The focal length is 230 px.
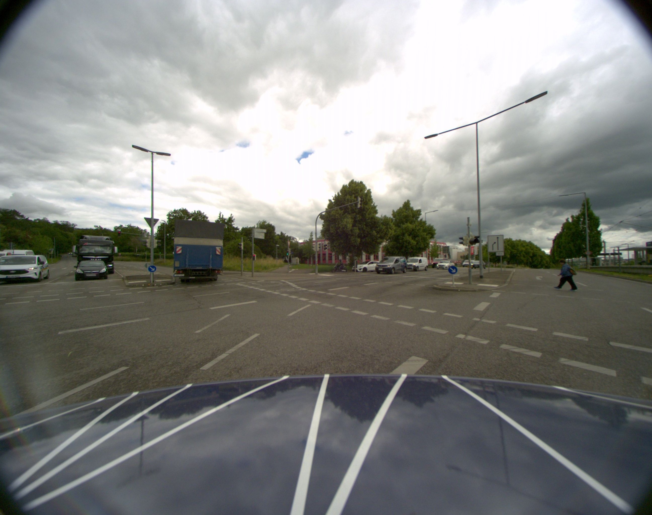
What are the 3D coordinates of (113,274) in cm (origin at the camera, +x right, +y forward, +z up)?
(-2174, 2323, -148)

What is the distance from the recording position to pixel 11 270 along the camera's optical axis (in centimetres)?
1481

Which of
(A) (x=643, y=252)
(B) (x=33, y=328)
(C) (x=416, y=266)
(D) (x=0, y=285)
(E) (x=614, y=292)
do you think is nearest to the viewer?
(B) (x=33, y=328)

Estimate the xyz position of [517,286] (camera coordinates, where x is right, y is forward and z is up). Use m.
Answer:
(11.11, 13.39, -1.55)

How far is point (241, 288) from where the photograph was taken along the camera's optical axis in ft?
41.0

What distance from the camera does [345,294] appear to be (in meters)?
10.7

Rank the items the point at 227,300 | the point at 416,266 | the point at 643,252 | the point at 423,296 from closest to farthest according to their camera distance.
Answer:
the point at 227,300 → the point at 423,296 → the point at 416,266 → the point at 643,252

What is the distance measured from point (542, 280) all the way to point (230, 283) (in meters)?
22.8

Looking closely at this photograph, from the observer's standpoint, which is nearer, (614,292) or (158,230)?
(614,292)

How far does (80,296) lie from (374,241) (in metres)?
27.1

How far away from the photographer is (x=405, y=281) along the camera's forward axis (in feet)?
53.3

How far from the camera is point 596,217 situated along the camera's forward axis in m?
33.6

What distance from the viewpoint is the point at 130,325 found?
594 centimetres

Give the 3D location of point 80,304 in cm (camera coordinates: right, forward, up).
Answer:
(-926, 860, -167)

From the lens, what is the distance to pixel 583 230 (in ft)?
112

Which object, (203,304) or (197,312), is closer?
(197,312)

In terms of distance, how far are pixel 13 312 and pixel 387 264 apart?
22341 mm

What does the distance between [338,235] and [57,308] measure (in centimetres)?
2597

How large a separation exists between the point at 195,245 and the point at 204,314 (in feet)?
25.7

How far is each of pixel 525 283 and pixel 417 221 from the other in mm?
27606

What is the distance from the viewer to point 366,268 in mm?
27723

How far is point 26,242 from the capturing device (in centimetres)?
5555
